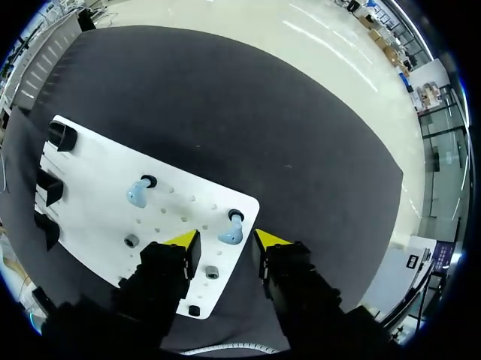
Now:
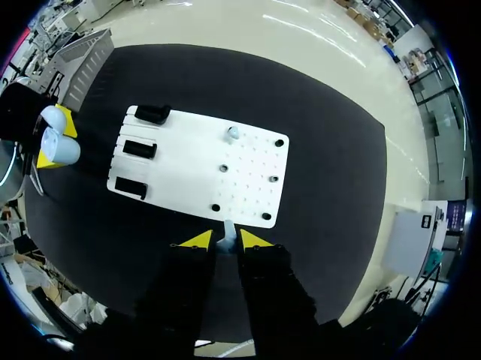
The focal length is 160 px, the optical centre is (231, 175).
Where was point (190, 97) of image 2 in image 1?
[111, 109]
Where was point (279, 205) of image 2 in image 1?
[217, 297]
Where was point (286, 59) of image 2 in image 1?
[292, 57]
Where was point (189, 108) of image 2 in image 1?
[104, 127]
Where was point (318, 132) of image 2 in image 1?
[317, 191]
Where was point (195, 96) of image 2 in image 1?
[117, 107]
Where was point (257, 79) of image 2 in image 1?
[228, 80]
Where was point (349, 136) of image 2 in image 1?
[360, 196]
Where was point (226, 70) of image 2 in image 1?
[180, 62]
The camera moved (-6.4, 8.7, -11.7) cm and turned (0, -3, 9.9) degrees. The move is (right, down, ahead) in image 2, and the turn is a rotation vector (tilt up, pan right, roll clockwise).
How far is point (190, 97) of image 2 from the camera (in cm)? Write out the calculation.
In image 1: (111, 109)
Lens distortion: too large to triangulate
Estimated depth ≈ 25.1 cm
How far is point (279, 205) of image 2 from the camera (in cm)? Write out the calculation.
In image 1: (217, 297)
Lens distortion: too large to triangulate
Estimated depth ≈ 25.5 cm
